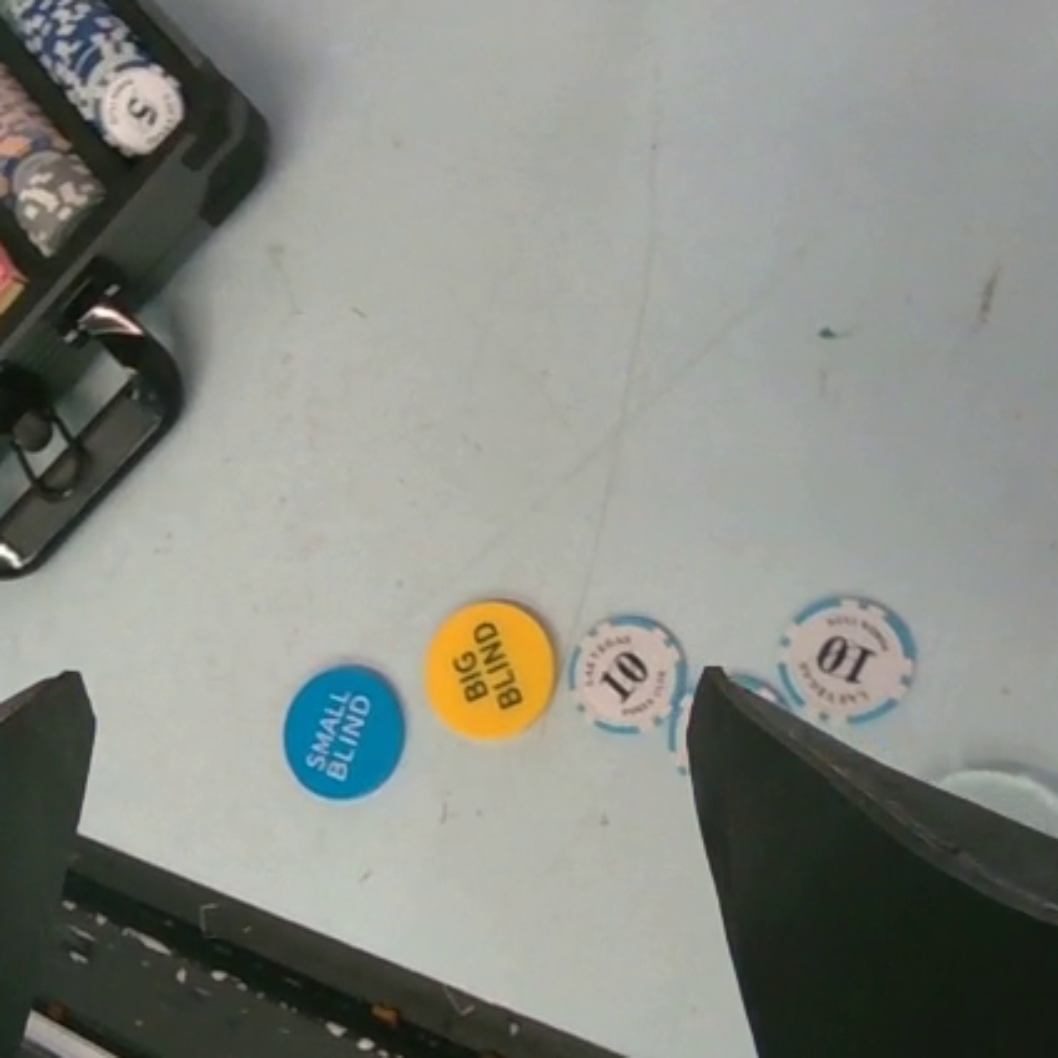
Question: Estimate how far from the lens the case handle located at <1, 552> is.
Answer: It's about 48.6 cm away.

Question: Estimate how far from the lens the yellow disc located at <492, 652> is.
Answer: It's about 39.1 cm away.

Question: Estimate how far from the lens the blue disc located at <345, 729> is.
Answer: It's about 41.1 cm away.

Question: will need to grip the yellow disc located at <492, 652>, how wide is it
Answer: Maybe 4.8 cm.

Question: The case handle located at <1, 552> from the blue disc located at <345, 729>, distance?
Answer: approx 18.9 cm

